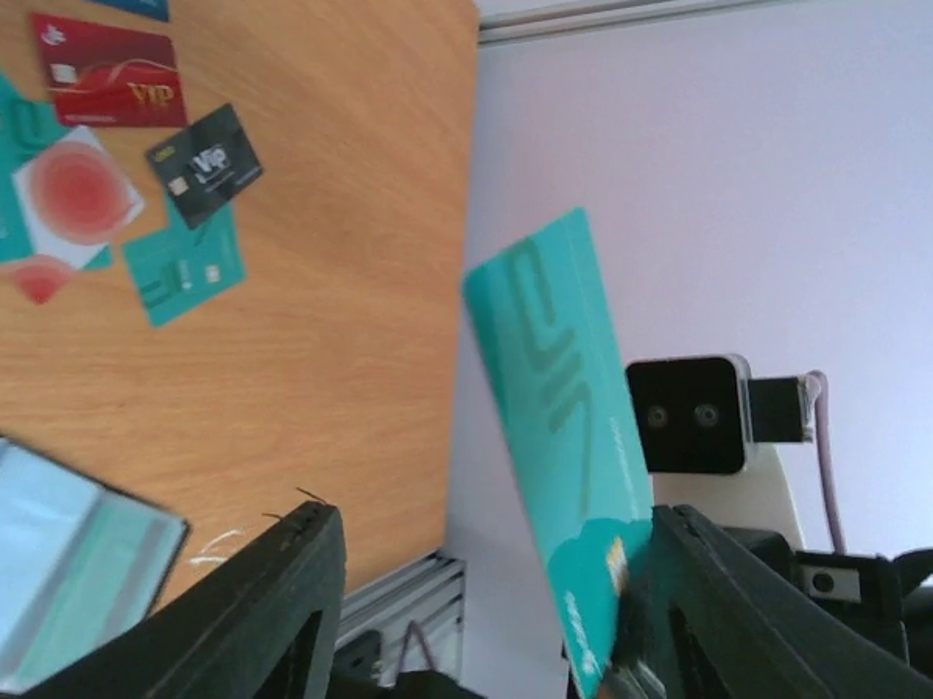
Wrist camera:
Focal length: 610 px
Query: Would lifting the red disc near 77,192 straight up in the picture leave it on the left side of the image?
Options: no | yes
Result: yes
Query: If this image were rotated 180 degrees, which side of the gripper would the dark VIP card near 204,164 be on, right or left?
Options: left | right
Result: right
Query: Treated as a south-up map, would the red VIP card near 114,75 lie to the south of the red disc near 77,192?
Options: yes | no
Result: yes
